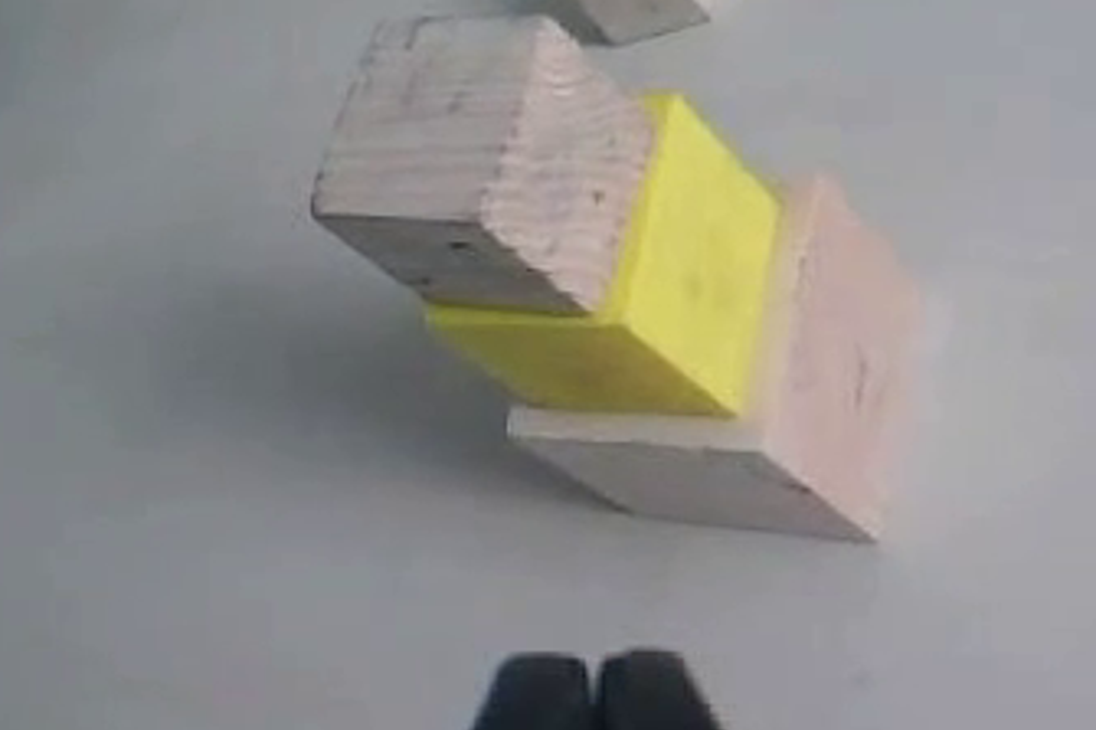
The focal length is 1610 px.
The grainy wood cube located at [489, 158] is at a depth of 328 mm.
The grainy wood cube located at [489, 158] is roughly 67 mm across.
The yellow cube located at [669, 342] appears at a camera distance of 371 mm.
